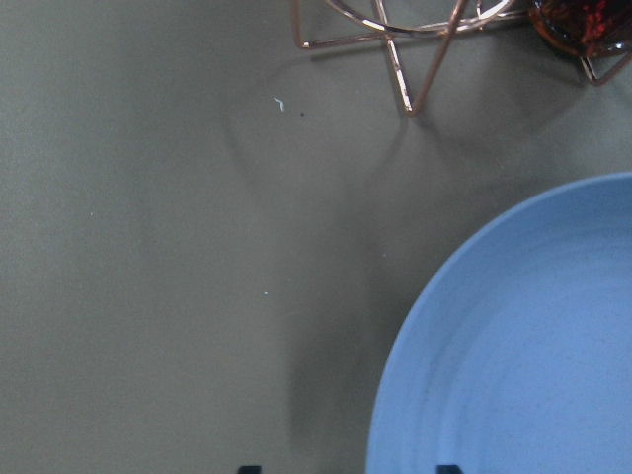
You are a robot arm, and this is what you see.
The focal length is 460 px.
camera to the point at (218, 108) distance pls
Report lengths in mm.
212 millimeters.
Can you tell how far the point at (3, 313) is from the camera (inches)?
7.4 inches.
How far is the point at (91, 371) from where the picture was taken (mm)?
183 millimeters.
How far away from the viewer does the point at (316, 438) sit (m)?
0.178 meters.
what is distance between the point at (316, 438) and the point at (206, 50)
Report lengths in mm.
180 millimeters.
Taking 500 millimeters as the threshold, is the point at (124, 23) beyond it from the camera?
No.
